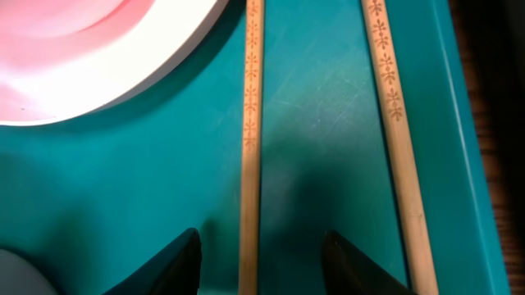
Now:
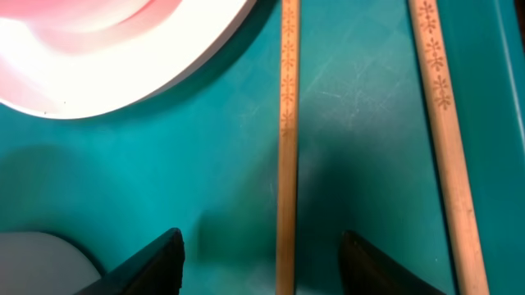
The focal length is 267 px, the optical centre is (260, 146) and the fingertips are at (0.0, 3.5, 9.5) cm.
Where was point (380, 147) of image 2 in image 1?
[341, 157]
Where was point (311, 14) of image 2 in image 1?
[274, 28]
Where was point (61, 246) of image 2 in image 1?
[22, 266]
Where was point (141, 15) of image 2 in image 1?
[114, 18]
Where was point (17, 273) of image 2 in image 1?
out of view
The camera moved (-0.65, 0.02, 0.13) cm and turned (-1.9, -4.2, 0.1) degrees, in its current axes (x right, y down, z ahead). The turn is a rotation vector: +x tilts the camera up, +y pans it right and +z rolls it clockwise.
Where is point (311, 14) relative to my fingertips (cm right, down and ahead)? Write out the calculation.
Same point in image 1: (274, 28)
Lens distortion: small
Without the rotation = (274, 28) rotated by (1.9, 4.2, -0.1) degrees = (294, 16)
Parallax in x = 294 - 311 = -17 px
Pixels from centre = 294 - 260 = 34 px
Depth = (focal length * move right - pixels from centre * move ahead) / parallax = (267 * (-0.65) - 34 * 0.13) / (-17) = (-173.55 - 4.42) / (-17) = -177.97 / (-17) = 10.5 cm
Right of the camera = (x - centre x) * depth / focal length = (311 - 260) * 10.5 / 267 = 2.0 cm
Down from the camera = (y - centre y) * depth / focal length = (14 - 146) * 10.5 / 267 = -5.2 cm
From the fingertips = (right, down, depth) - fingertips = (2.0, -5.2, 10.5) - (0.0, 3.5, 9.5) = (2.0, -8.7, 1.0) cm
Between the fingers? no
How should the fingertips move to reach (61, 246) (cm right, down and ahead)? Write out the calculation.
Same point in image 1: (22, 266)
Lens distortion: too large to triangulate
Estimated depth ≈ 12.5 cm
Right of the camera ≈ -9.5 cm
Down from the camera ≈ 4.7 cm
From the fingertips = (right, down, depth) - fingertips = (-9.5, 4.7, 12.5) - (0.0, 3.5, 9.5) = (-9.5, 1.2, 3.0) cm
Between the fingers? no
